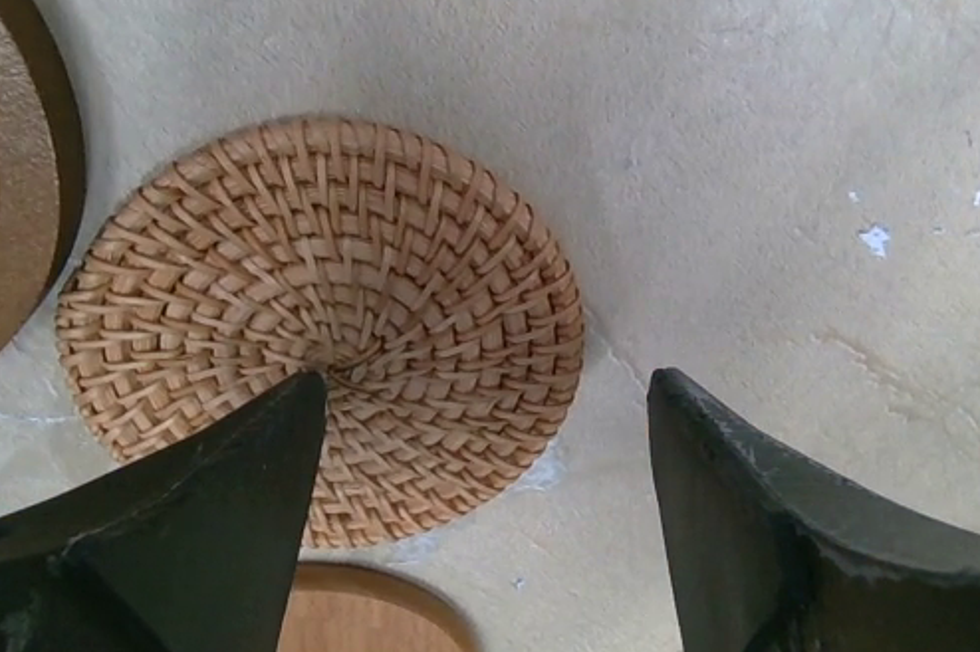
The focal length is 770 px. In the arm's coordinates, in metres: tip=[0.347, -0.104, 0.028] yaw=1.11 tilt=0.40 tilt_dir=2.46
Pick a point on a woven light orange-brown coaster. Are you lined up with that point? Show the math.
Woven light orange-brown coaster: pixel (356, 252)
Spot straight below the gripper: (483, 367)
Error right in the image ≈ -0.022 m
Error up in the image ≈ 0.027 m
Image right, in the arm's axes = (cos(yaw), sin(yaw)) = (cos(1.11), sin(1.11)) = (0.445, 0.896)
Image up, in the arm's axes = (-sin(yaw), cos(yaw)) = (-0.896, 0.445)
Move = error right × image right + error up × image up = -0.022 × (0.445, 0.896) + 0.027 × (-0.896, 0.445) = (-0.034, -0.008) m
Goal = tip + move = (0.347, -0.104) + (-0.034, -0.008) = (0.313, -0.112) m
Length of the move = √((-0.034)² + (-0.008)²) = 0.035 m
Lined up (within 0.02 m)? 0.035 ≥ 0.02, so no
